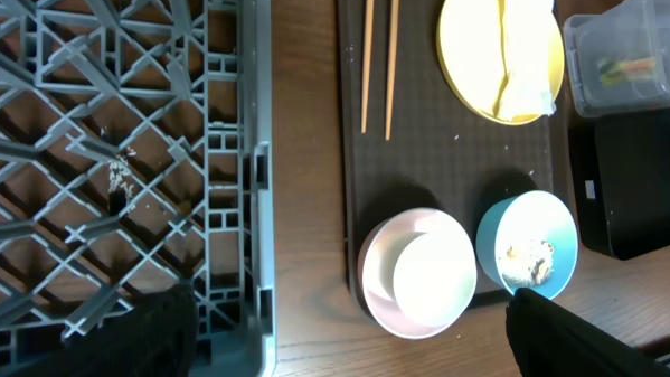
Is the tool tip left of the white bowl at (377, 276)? yes
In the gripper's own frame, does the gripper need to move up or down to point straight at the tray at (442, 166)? down
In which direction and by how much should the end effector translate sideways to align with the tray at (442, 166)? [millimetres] 98 millimetres to the right
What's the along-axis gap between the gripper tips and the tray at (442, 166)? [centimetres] about 30 centimetres
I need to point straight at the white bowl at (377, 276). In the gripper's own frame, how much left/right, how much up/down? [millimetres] 21 millimetres to the right, 149 millimetres down
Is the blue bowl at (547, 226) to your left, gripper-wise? no
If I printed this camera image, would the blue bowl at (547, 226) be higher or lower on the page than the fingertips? higher
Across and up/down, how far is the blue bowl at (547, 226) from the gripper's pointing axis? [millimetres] 230 millimetres to the right, 171 millimetres down
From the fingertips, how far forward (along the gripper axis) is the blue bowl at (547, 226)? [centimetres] about 29 centimetres
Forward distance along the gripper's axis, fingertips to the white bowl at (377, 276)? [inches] about 7 inches
